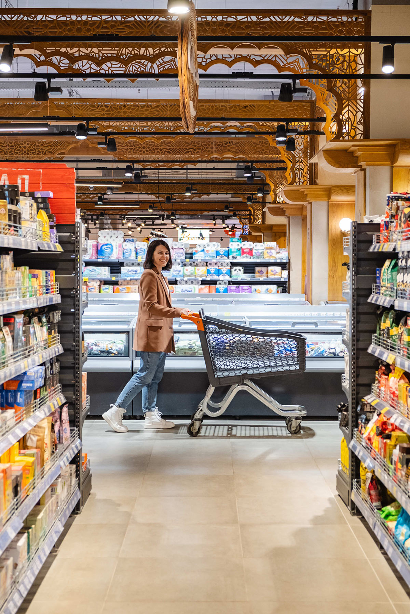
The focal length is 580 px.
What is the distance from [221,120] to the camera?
10297 millimetres

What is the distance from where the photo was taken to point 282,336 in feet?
17.7

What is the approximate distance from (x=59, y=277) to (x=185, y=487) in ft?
5.84

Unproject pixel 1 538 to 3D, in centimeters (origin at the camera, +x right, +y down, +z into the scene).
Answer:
(-81, 92, 231)

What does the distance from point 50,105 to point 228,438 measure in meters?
8.12

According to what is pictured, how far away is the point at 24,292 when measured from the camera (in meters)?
3.00

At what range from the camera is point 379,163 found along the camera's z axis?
803 cm

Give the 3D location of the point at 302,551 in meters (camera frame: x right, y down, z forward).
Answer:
(0.55, 1.39, 3.29)

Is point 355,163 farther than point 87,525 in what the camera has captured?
Yes

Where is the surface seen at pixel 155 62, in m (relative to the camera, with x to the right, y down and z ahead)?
(-0.66, -3.28, 7.80)

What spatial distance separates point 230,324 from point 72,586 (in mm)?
2902

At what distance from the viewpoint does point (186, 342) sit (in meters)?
6.32

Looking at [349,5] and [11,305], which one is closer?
[11,305]

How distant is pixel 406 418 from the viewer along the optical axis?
9.73 feet

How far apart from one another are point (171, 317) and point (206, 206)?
23324 millimetres

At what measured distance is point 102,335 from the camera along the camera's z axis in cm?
635

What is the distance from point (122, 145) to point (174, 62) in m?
6.06

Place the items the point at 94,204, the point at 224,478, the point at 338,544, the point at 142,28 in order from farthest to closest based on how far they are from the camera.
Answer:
1. the point at 94,204
2. the point at 142,28
3. the point at 224,478
4. the point at 338,544

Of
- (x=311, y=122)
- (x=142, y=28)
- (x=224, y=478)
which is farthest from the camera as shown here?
(x=311, y=122)

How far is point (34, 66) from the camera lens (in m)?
10.9

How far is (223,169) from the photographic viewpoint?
1525cm

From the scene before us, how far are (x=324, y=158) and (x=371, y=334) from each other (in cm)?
528

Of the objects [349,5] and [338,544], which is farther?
[349,5]
